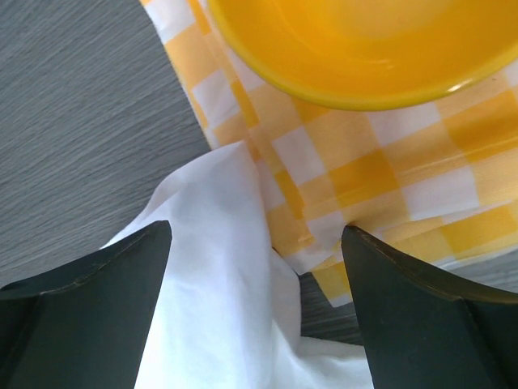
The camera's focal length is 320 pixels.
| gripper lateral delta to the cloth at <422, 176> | right: 7.2 cm |
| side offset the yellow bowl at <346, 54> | right: 3.7 cm |
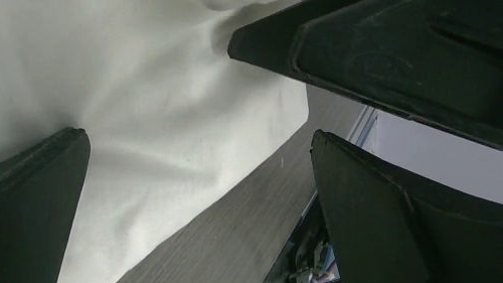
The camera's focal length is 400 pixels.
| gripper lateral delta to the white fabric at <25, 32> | left: 5.7 cm |
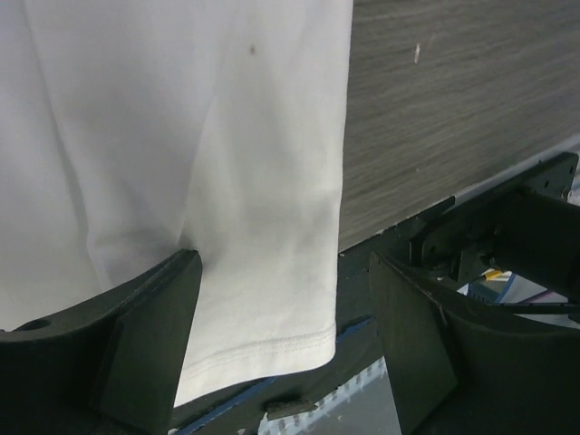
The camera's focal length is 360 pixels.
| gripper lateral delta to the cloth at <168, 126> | left: 4.0 cm |
